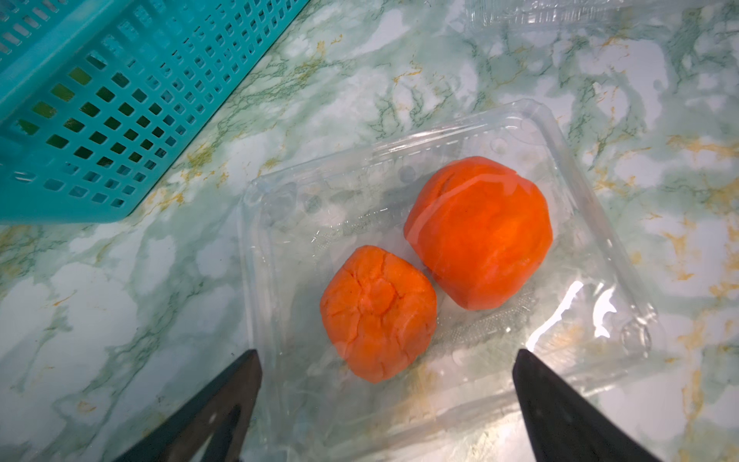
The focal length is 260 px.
[request] The container at (x=335, y=204) or the orange at (x=378, y=300): which is more compact in the real world?
[reply] orange
[request] In comparison with the teal basket at (x=119, y=74), is the container at (x=335, y=204) positioned left or right in the photo?
[reply] right
[request] If the robot picked up the teal basket at (x=119, y=74), which horizontal direction would it need to carry it to reach the orange at (x=378, y=300)?
[reply] right
